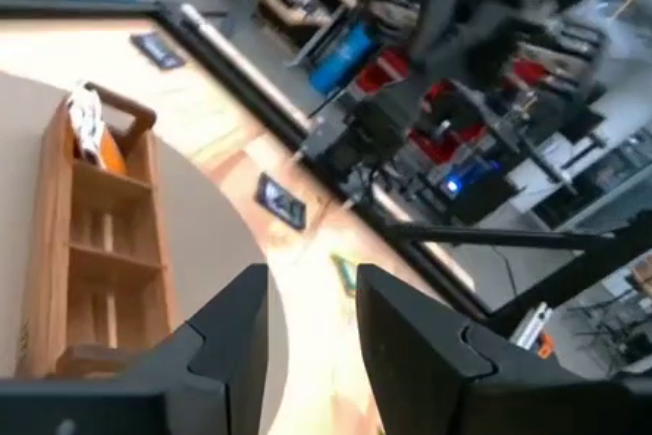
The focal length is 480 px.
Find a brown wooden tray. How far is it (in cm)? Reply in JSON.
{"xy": [99, 302], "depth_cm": 31.3}
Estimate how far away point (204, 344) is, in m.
0.068
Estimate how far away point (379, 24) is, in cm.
40.3
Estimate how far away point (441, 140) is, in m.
3.675
